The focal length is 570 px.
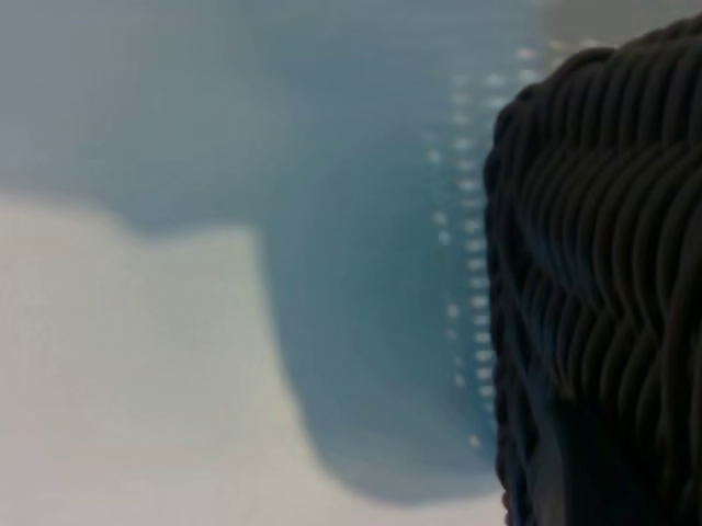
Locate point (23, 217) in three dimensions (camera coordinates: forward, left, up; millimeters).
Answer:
(156, 91, 8)

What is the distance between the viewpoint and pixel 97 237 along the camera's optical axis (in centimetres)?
16.2

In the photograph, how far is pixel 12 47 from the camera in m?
0.15

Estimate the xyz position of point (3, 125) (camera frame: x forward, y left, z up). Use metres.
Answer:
(0.149, 0.092, 0.032)

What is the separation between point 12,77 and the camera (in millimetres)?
147

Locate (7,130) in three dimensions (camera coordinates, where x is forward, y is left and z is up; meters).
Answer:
(0.150, 0.092, 0.031)

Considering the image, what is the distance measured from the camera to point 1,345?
0.16 meters

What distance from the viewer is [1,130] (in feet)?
0.49

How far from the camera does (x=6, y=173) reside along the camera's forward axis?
0.500 feet

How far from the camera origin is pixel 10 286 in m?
0.16

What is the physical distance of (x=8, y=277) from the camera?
15.9 centimetres

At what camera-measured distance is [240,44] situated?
155 mm
